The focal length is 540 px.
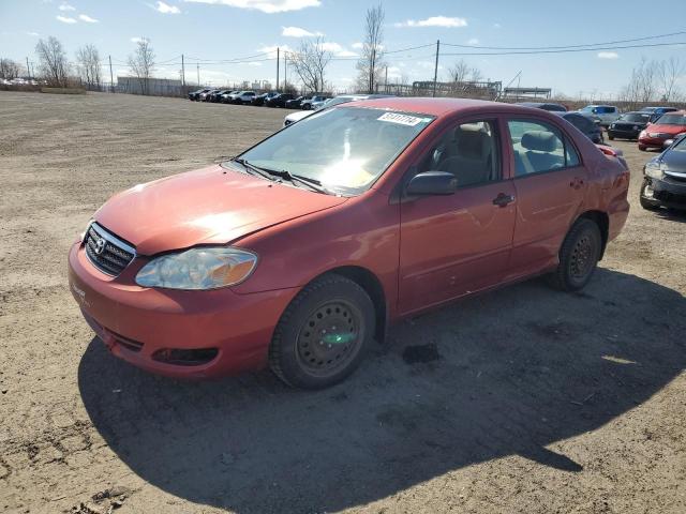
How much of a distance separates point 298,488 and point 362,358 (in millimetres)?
1109

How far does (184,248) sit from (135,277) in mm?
309

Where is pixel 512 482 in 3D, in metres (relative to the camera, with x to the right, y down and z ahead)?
(0.82, 1.09, 2.59)

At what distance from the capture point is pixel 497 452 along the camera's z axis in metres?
2.81

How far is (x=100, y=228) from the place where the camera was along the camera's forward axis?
3.33 m

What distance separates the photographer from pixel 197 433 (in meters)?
2.86

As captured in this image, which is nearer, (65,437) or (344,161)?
(65,437)

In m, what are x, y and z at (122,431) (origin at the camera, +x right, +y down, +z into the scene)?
(-1.16, 0.92, 2.83)

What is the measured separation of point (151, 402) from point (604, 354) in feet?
10.3

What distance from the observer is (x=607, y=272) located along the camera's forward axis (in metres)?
5.78

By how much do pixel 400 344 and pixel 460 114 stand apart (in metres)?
1.72

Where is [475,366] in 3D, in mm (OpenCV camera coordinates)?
(906, 752, 3682)

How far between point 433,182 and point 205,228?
4.56ft

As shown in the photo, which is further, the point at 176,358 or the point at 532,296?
the point at 532,296

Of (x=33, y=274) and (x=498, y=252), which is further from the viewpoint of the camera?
(x=33, y=274)

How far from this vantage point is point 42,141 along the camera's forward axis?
15.2 metres

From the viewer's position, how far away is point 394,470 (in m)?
2.64

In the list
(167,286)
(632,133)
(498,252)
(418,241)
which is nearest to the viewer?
(167,286)

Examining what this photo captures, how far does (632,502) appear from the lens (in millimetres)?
2502

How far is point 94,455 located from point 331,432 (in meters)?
1.19

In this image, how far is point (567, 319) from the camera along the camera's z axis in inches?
178

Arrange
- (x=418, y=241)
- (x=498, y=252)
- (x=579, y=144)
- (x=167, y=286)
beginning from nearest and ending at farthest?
(x=167, y=286)
(x=418, y=241)
(x=498, y=252)
(x=579, y=144)

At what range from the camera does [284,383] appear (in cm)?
319
